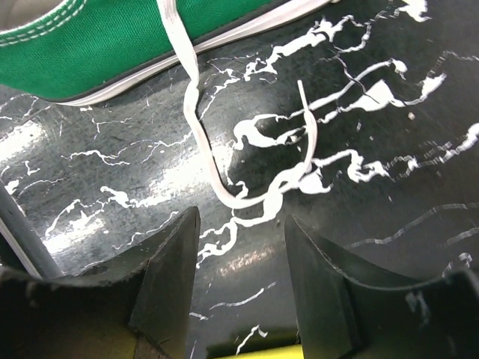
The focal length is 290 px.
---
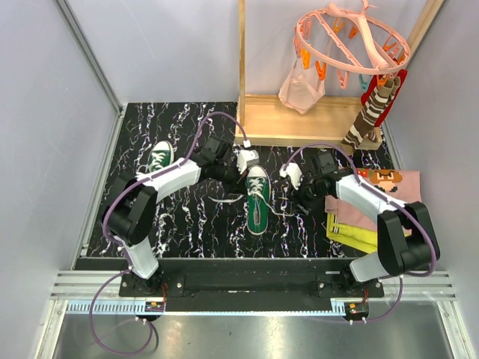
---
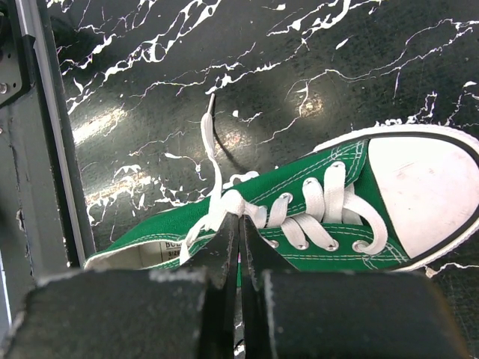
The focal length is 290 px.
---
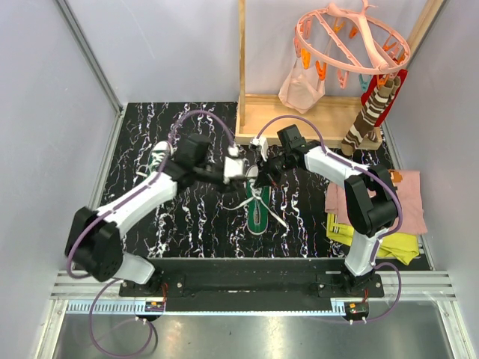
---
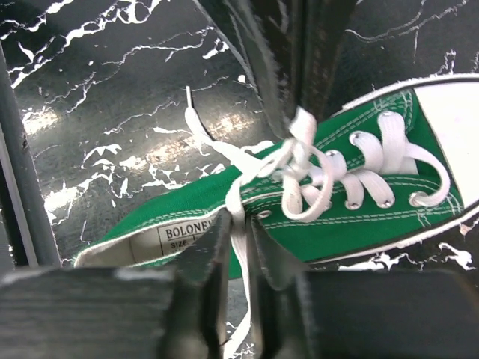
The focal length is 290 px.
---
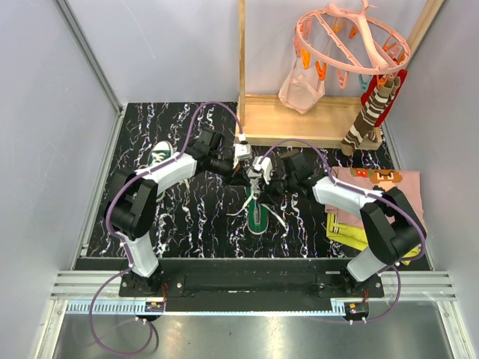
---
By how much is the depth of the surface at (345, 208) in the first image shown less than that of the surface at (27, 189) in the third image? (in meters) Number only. 0.171
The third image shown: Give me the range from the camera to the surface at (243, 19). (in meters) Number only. 0.243
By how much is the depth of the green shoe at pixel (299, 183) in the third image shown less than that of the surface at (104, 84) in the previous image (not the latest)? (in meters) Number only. 0.062
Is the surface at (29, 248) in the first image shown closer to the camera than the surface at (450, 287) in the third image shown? no
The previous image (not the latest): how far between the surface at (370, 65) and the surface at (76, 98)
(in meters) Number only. 0.234
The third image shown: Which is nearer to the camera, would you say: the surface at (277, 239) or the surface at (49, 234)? surface at (277, 239)
